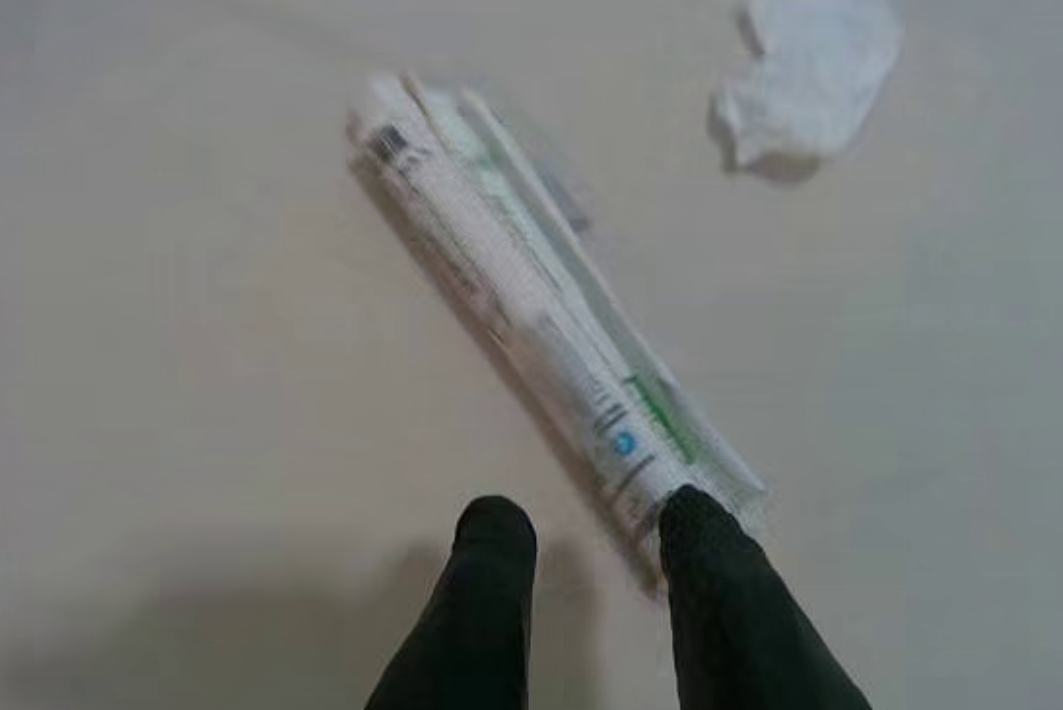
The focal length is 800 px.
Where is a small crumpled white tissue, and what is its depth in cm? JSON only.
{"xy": [807, 71], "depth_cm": 19.9}
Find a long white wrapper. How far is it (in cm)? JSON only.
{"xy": [545, 339], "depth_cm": 16.7}
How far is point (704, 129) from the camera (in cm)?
19.5
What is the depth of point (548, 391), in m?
0.167
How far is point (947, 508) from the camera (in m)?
0.160
